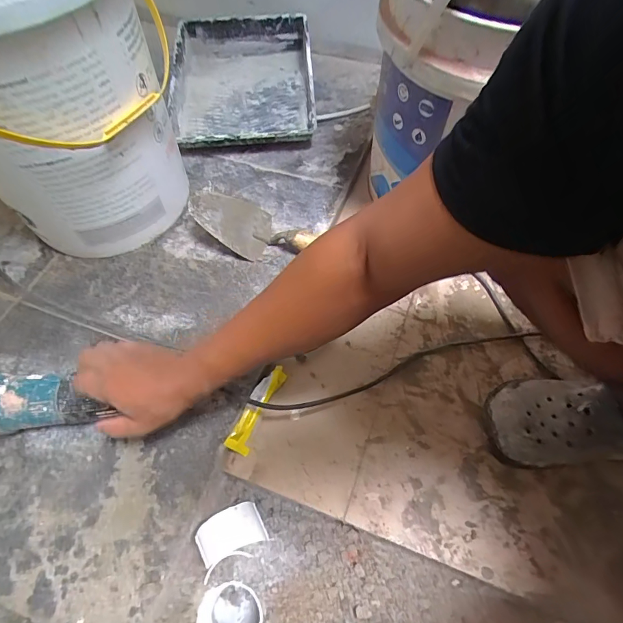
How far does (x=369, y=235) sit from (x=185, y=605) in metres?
0.470

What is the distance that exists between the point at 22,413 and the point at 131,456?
131 mm

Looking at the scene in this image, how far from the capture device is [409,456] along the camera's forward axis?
502 mm

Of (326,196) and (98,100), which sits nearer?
(98,100)

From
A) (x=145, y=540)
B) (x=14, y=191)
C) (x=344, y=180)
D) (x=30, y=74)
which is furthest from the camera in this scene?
(x=344, y=180)

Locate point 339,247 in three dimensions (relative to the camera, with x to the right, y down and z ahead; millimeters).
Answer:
(24, -55, 341)

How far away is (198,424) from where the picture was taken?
0.502 meters

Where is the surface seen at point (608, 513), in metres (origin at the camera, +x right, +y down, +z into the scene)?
(0.355, 0.241, 0.473)

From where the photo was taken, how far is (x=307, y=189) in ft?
2.292

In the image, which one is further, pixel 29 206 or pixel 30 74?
pixel 29 206

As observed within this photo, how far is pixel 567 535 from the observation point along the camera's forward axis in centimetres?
45.9

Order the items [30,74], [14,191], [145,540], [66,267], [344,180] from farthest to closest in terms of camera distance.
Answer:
[344,180], [66,267], [14,191], [145,540], [30,74]

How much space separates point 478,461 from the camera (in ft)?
1.642

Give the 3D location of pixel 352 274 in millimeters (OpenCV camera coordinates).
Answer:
(34, -31, 335)

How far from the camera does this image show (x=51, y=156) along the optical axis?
1.514 feet

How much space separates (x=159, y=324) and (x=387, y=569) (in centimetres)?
43.8

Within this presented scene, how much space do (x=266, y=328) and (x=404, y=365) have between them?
260 mm

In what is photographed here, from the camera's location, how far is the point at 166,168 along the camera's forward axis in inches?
23.52

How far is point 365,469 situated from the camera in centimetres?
49.7

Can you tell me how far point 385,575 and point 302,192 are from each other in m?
0.582

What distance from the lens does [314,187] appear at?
0.697m

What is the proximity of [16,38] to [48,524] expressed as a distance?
49.7 centimetres
